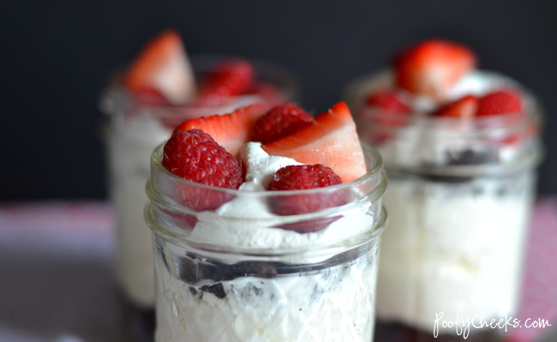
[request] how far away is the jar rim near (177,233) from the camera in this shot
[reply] ~24.9 cm
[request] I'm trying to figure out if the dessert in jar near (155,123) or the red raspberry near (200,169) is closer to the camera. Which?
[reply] The red raspberry
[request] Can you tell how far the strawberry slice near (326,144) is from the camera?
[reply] ~25.8 cm
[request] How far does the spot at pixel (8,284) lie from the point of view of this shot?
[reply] ~39.0 cm
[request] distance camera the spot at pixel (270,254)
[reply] ~23.9 cm
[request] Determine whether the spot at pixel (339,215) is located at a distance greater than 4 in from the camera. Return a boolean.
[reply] True
